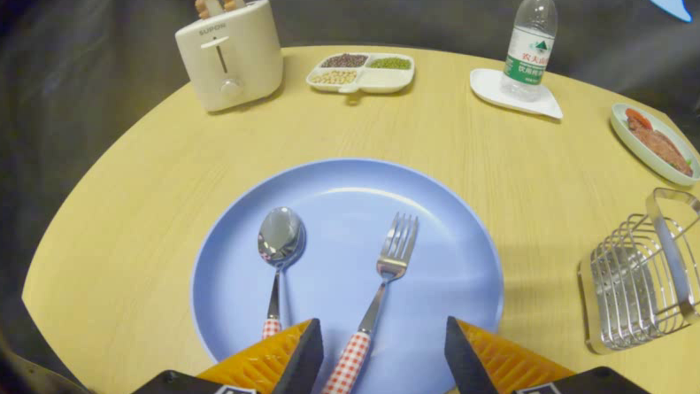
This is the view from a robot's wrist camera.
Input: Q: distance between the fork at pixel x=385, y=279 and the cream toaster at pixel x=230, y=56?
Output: around 0.375 metres
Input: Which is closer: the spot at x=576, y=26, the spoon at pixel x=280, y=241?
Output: the spoon at pixel x=280, y=241
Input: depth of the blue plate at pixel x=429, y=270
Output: around 0.196 metres
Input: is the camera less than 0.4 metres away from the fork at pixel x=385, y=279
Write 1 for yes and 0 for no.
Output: 1
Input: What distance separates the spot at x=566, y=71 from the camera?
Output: around 0.478 metres
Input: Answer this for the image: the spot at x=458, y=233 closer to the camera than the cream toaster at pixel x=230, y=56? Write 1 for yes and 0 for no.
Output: 1
